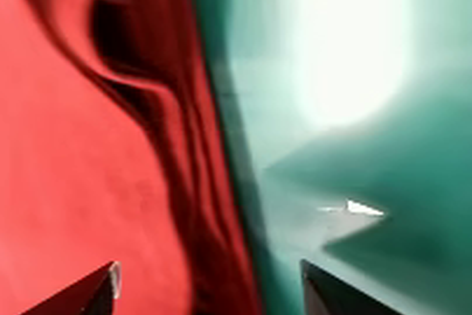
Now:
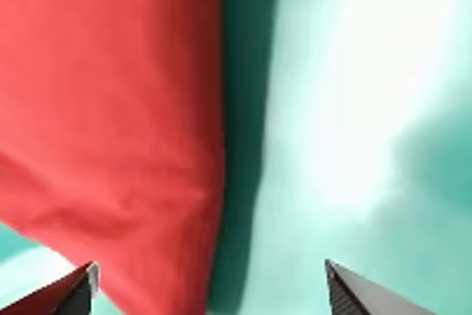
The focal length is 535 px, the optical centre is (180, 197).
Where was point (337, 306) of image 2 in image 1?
on the gripper
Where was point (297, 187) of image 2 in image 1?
out of view
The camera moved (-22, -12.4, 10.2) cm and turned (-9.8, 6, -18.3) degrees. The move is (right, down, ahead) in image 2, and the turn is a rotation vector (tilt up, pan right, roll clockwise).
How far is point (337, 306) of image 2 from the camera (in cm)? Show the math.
Match in image 1: it moves with the camera, so can't triangulate
Estimated depth ~ 15.2 cm
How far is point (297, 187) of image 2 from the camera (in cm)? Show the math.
Match in image 1: out of view, so can't triangulate
Estimated depth ~ 18.8 cm
